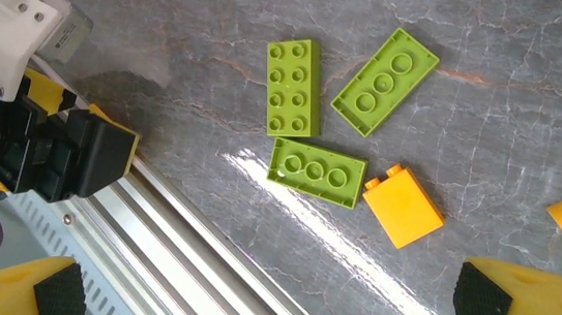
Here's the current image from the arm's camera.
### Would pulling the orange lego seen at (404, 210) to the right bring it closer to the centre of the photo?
No.

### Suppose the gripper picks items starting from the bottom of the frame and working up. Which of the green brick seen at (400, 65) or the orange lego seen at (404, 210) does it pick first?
The orange lego.

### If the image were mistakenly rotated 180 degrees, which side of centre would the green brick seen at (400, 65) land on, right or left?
Left.

